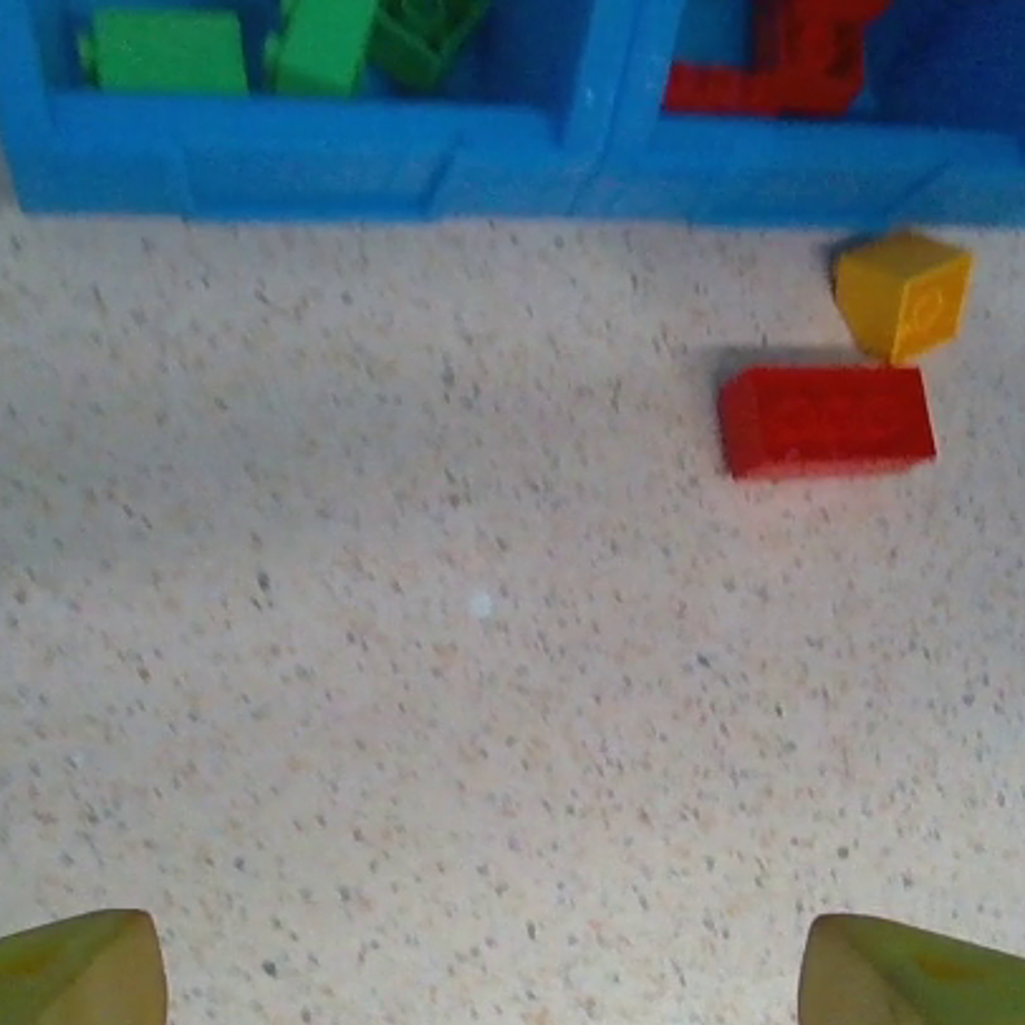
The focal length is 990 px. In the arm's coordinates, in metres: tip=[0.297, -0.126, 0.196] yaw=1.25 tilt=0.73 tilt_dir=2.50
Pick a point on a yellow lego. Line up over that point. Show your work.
Yellow lego: pixel (905, 291)
Where the gripper would land: (298, 868)
Gap right in the picture ≈ 0.184 m
Gap up in the picture ≈ 0.180 m
Picture right, in the arm's axes = (cos(yaw), sin(yaw)) = (cos(1.25), sin(1.25)) = (0.315, 0.949)
Picture up, in the arm's axes = (-sin(yaw), cos(yaw)) = (-0.949, 0.315)
Move = gap right × picture right + gap up × picture up = 0.184 × (0.315, 0.949) + 0.180 × (-0.949, 0.315) = (-0.113, 0.231) m
Goal = tip + move = (0.297, -0.126) + (-0.113, 0.231) = (0.184, 0.105) m
Distance to move = √((-0.113)² + 0.231²) = 0.257 m
Lined up to begin with (within 0.02 m)? 0.257 ≥ 0.02, so no
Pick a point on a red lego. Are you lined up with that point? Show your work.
Red lego: pixel (824, 420)
Where the gripper would land: (298, 868)
Gap right in the picture ≈ 0.155 m
Gap up in the picture ≈ 0.136 m
Picture right, in the arm's axes = (cos(yaw), sin(yaw)) = (cos(1.25), sin(1.25)) = (0.315, 0.949)
Picture up, in the arm's axes = (-sin(yaw), cos(yaw)) = (-0.949, 0.315)
Move = gap right × picture right + gap up × picture up = 0.155 × (0.315, 0.949) + 0.136 × (-0.949, 0.315) = (-0.080, 0.190) m
Goal = tip + move = (0.297, -0.126) + (-0.080, 0.190) = (0.217, 0.064) m
Distance to move = √((-0.080)² + 0.190²) = 0.206 m
Lined up (within 0.02 m)? 0.206 ≥ 0.02, so no
